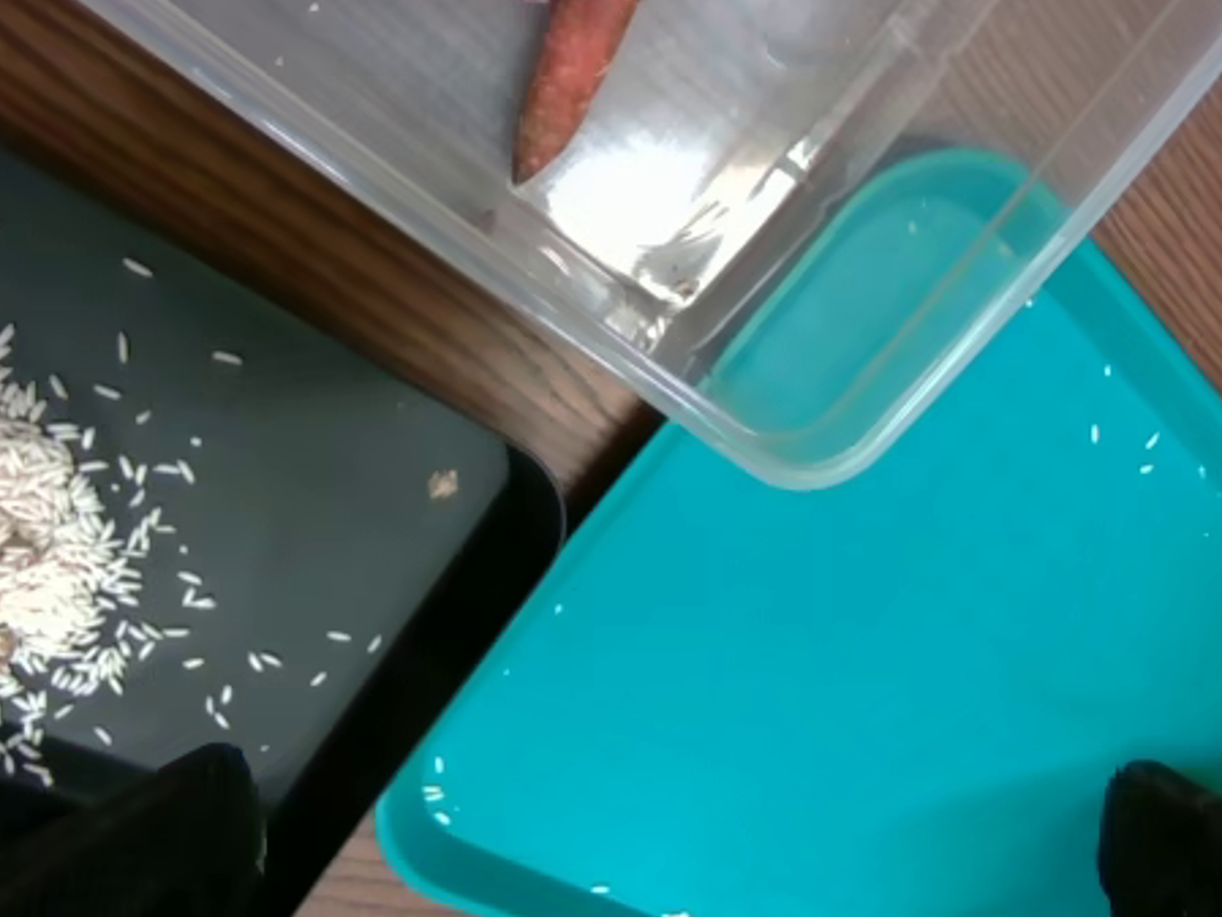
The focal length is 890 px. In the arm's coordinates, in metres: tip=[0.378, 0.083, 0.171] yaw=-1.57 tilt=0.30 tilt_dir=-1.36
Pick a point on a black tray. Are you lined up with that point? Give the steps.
Black tray: at (333, 548)
Where the gripper would land: (502, 370)
Offset right in the picture: about -0.051 m
Offset up in the picture: about -0.048 m
Picture right, in the arm's axes = (cos(yaw), sin(yaw)) = (cos(-1.57), sin(-1.57)) = (0.001, -1.000)
Picture up, in the arm's axes = (-sin(yaw), cos(yaw)) = (1.000, 0.001)
Move = offset right * picture right + offset up * picture up = -0.051 * (0.001, -1.000) + (-0.048) * (1.000, 0.001) = (-0.048, 0.051) m
New position = tip + move = (0.378, 0.083) + (-0.048, 0.051) = (0.330, 0.134) m
Length of the move = sqrt((-0.048)^2 + 0.051^2) = 0.070 m
Lined up (within 0.02 m)? 0.070 >= 0.02, so no
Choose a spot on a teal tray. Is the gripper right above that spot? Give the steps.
Teal tray: at (809, 700)
Where the gripper would land: (502, 370)
Offset right in the picture: about 0.104 m
Offset up in the picture: about -0.134 m
Picture right, in the arm's axes = (cos(yaw), sin(yaw)) = (cos(-1.57), sin(-1.57)) = (0.001, -1.000)
Picture up, in the arm's axes = (-sin(yaw), cos(yaw)) = (1.000, 0.001)
Move = offset right * picture right + offset up * picture up = 0.104 * (0.001, -1.000) + (-0.134) * (1.000, 0.001) = (-0.134, -0.104) m
New position = tip + move = (0.378, 0.083) + (-0.134, -0.104) = (0.244, -0.021) m
Length of the move = sqrt((-0.134)^2 + (-0.104)^2) = 0.170 m
Lined up (within 0.02 m)? 0.170 >= 0.02, so no
